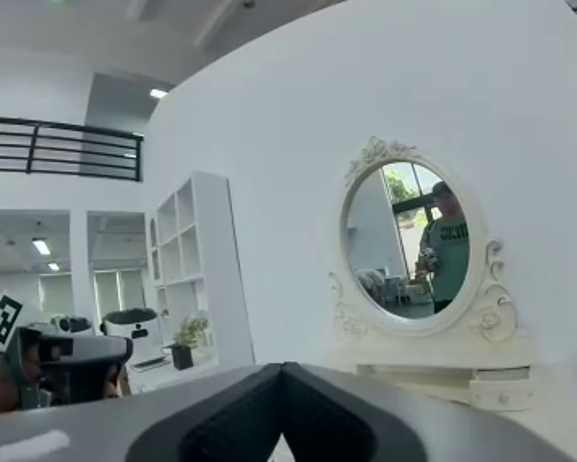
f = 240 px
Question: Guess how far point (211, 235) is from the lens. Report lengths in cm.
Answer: approximately 141.0 centimeters

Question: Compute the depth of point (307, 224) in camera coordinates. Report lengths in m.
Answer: approximately 1.105 meters

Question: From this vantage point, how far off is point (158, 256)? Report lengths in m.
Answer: approximately 1.840 meters

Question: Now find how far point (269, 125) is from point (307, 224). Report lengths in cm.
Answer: approximately 61.6 centimeters

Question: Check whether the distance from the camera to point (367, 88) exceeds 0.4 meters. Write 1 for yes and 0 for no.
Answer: 1

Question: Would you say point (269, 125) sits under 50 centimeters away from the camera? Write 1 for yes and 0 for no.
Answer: 0

